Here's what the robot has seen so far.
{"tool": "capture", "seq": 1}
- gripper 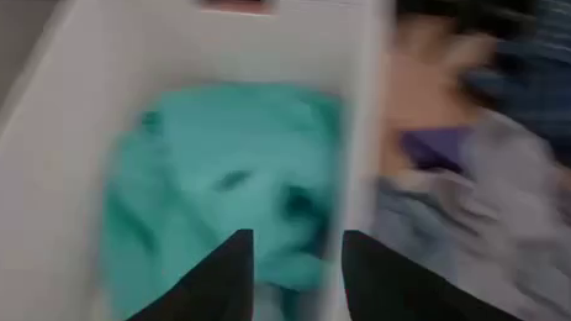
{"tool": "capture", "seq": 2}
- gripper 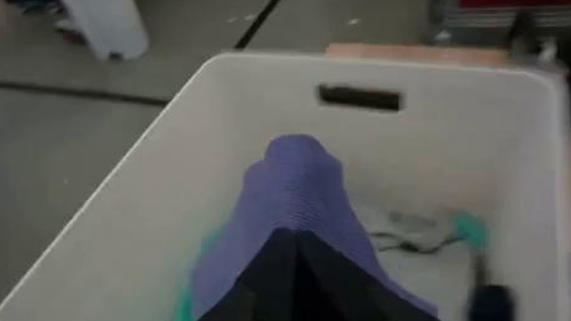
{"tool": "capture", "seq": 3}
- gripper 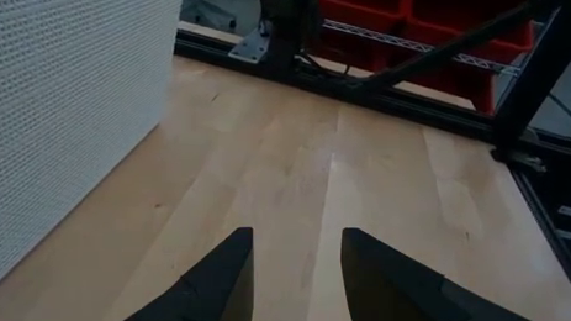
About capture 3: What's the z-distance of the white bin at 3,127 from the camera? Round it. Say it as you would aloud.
Twenty-two centimetres
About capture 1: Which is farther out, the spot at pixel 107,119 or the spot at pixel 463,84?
The spot at pixel 463,84
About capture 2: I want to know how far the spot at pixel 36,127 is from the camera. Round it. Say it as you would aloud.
Two hundred one centimetres
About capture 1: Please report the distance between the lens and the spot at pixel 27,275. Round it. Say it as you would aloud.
Thirty-four centimetres
